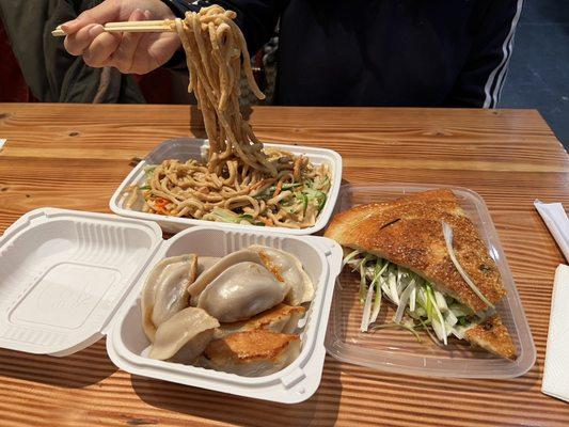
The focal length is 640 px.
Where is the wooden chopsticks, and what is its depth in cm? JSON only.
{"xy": [131, 27], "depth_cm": 59.6}
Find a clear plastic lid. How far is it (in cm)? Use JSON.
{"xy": [402, 342], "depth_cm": 48.5}
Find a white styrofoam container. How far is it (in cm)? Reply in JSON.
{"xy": [199, 153], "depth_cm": 69.4}
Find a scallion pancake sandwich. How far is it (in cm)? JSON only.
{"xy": [426, 268], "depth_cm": 49.9}
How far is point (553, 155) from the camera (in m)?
0.670
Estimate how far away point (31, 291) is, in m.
0.529
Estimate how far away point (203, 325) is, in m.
0.443
